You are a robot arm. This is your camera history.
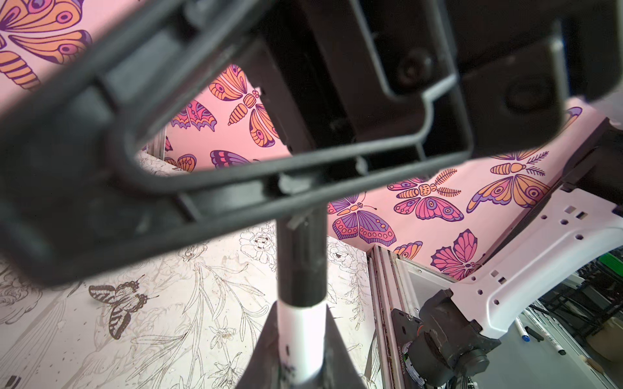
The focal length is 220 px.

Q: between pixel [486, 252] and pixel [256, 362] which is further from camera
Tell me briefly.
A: Pixel [486, 252] is the farther one.
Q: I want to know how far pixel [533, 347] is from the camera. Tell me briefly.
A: Maybe 52.3 cm.
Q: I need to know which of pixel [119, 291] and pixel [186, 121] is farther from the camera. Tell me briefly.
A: Pixel [186, 121] is more distant.
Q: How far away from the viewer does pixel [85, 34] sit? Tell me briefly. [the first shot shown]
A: Around 41.7 cm.
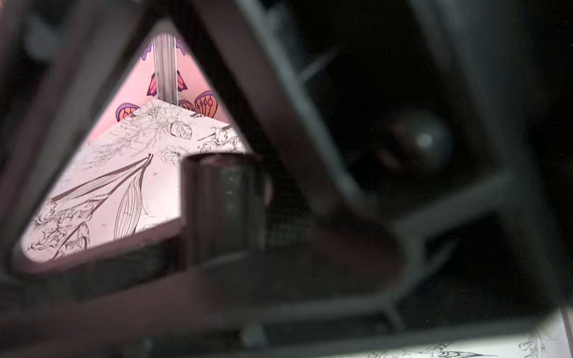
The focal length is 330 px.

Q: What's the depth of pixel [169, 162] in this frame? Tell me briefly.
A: Roughly 53.6 cm from the viewpoint.
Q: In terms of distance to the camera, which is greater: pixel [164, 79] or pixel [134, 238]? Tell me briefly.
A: The more distant is pixel [164, 79].
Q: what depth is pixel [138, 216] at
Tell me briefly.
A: Around 43.6 cm.
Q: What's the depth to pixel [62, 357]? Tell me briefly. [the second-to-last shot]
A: 24.6 cm or so.
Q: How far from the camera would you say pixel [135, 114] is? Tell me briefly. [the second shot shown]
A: I'd estimate 62.6 cm.
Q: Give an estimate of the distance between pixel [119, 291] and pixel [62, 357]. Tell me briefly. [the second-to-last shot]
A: About 8.4 cm apart.
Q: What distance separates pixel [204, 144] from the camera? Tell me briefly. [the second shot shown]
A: Roughly 58.6 cm from the viewpoint.
